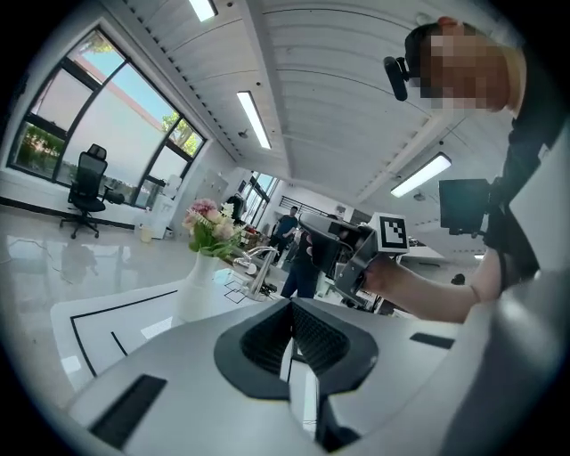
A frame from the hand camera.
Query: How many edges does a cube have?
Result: A cube has twelve edges.
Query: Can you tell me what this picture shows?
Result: A fisheye view from a gripper in a bright, white-ceilinged room shows a white vase of flowers on a table, a person wearing a head-mounted device and holding another device, and more people in the background.
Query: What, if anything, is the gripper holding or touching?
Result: The gripper doesn't appear to be holding anything.
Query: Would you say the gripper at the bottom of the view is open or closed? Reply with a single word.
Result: Closed
Query: Need to know if the vase seen at (198, 288) is further from the camera than the spot at (175, 252). Answer in JSON.
Result: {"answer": false}
Query: Check which of the spot at (168, 279) and the spot at (228, 127) is farther from the camera. Answer in JSON.
Result: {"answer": "spot at (228, 127)"}
Query: Where along the depth axis is the spot at (389, 298), counting from the camera (m)? Answer in JSON.
Result: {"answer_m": 0.19}
